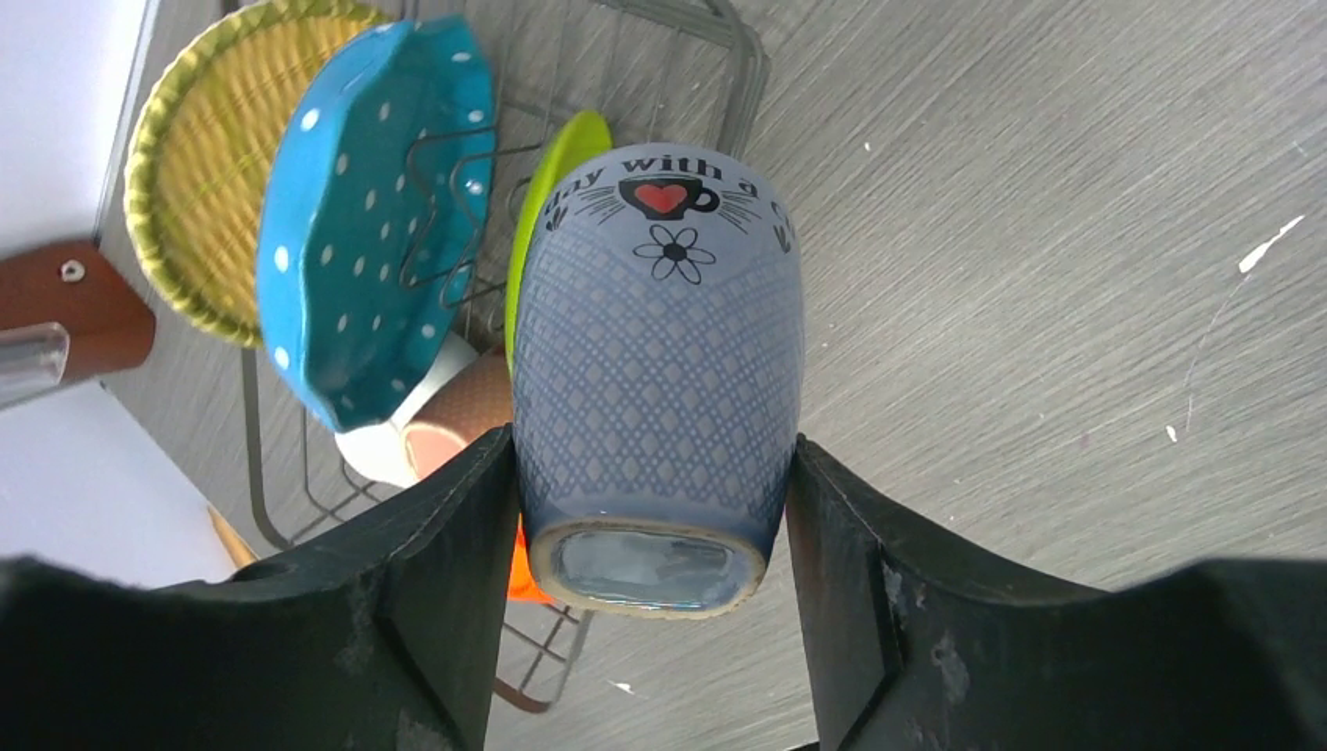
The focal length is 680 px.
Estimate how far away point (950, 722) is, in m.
0.067
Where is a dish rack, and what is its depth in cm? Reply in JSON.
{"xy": [661, 63], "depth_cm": 34.2}
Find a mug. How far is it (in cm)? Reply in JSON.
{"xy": [656, 359], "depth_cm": 11.8}
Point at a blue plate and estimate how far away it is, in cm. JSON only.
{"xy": [357, 309], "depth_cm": 31.2}
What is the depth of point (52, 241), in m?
0.605
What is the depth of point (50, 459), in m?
0.721
